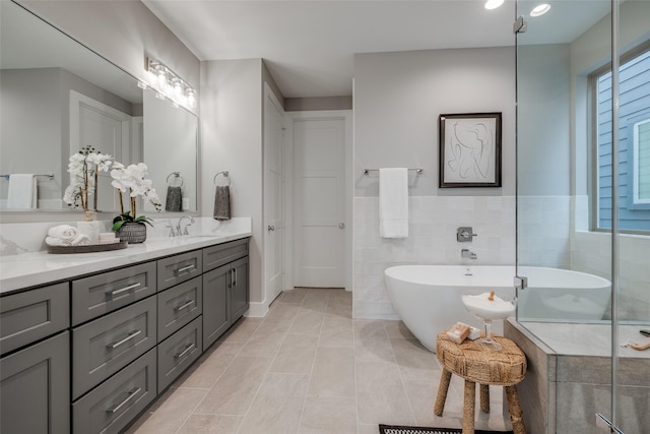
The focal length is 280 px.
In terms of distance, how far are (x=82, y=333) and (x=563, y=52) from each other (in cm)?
258

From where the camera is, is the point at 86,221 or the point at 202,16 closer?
the point at 86,221

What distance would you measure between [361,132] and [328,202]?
1291mm

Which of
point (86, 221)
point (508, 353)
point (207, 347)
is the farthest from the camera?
point (207, 347)

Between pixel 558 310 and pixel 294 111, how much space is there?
3.49 m

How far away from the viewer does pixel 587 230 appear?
140 cm

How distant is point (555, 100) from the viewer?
5.13 feet

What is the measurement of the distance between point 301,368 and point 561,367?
4.59ft

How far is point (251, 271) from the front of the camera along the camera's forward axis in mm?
2793

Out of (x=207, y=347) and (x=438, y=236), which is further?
(x=438, y=236)

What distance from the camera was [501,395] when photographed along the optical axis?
63.8 inches

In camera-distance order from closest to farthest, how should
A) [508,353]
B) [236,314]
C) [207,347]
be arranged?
[508,353]
[207,347]
[236,314]

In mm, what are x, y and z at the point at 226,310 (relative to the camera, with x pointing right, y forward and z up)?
(-788, 2240, -752)

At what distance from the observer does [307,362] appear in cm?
194

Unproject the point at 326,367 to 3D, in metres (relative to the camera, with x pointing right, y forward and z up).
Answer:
(0.01, 1.88, -1.01)

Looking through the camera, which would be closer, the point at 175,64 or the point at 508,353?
the point at 508,353

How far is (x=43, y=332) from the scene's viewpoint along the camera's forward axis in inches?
34.4

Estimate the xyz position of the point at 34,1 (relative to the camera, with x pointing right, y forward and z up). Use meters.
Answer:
(-1.41, 1.35, 1.04)

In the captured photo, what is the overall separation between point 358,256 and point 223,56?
2.38m

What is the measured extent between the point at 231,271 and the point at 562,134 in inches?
95.7

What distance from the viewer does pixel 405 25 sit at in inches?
92.0

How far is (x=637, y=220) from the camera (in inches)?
46.2

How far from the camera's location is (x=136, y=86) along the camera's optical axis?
6.59 feet
